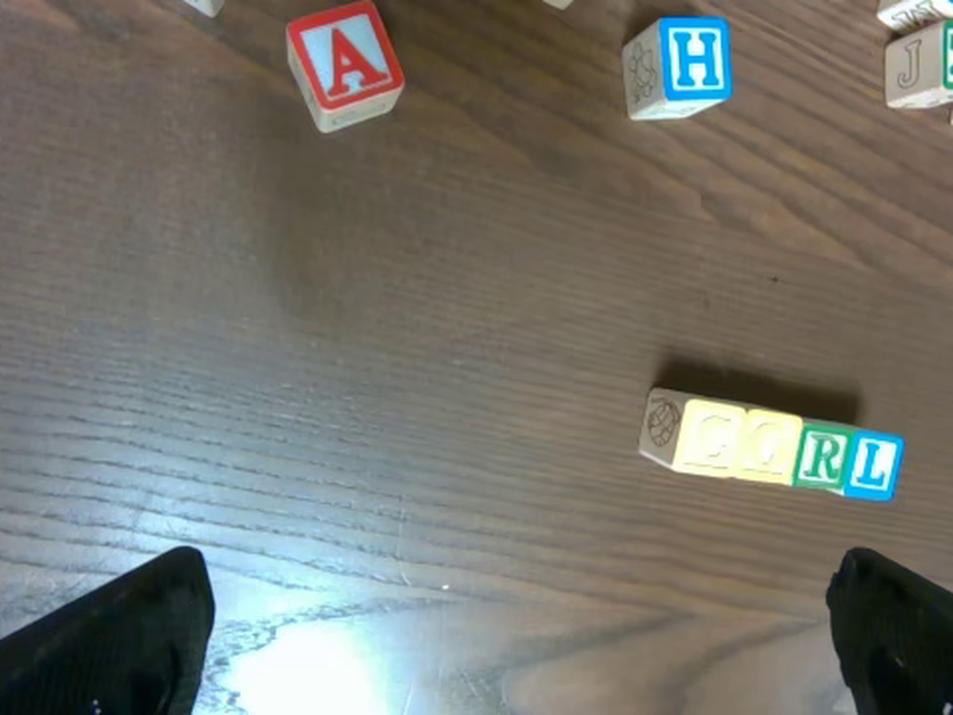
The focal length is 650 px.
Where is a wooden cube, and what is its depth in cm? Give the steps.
Pixel: (344, 66)
Opposite edges: (298, 81), (391, 48)
Size in the image = √((391 − 298)² + (81 − 48)²) = 99 px
Real size ≈ 3.2 cm
Depth = focal length × real size / size in the image = 650 × 3.2 / 99 = 21.0 cm
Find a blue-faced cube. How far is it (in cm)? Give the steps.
Pixel: (676, 60)
Opposite edges: (624, 70), (730, 65)
Size in the image = √((730 − 624)² + (70 − 65)²) = 106 px
Real size ≈ 4.1 cm
Depth = focal length × real size / size in the image = 650 × 4.1 / 106 = 25.1 cm
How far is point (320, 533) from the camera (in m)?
0.248
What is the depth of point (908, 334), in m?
0.330
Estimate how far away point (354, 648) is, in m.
0.257
